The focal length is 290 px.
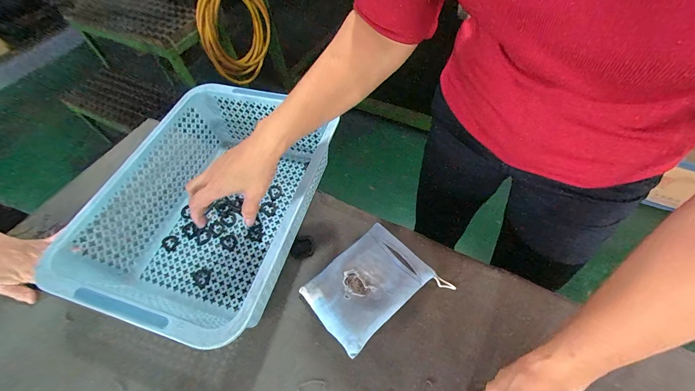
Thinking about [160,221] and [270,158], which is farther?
[160,221]

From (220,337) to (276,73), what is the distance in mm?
1627

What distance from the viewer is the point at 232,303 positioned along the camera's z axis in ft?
1.433

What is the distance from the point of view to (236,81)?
1.442 metres

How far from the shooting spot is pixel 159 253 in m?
0.490

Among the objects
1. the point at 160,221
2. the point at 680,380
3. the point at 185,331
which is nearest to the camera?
the point at 185,331

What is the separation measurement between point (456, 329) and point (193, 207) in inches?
14.89

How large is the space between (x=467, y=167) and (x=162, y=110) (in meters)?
1.365

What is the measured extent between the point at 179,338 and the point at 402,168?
1.609ft

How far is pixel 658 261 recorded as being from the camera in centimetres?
23.3

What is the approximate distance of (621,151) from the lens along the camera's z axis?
30.4cm

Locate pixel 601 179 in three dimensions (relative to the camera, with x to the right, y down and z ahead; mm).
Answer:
(303, -20, 349)

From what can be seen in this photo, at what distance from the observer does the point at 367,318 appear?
1.277ft

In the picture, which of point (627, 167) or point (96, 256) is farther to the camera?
point (96, 256)

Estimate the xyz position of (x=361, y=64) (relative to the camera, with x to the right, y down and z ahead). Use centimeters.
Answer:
(1.7, -15.5, 34.6)

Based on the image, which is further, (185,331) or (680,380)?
(680,380)

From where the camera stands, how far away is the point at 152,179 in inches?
19.13

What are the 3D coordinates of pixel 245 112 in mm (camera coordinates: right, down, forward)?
(-195, -158, 558)

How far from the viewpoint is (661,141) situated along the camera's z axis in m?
0.278

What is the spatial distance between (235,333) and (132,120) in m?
1.167

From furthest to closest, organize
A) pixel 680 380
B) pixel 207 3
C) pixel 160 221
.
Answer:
pixel 207 3 > pixel 160 221 > pixel 680 380

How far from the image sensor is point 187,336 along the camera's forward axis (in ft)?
1.004

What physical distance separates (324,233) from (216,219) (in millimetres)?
194
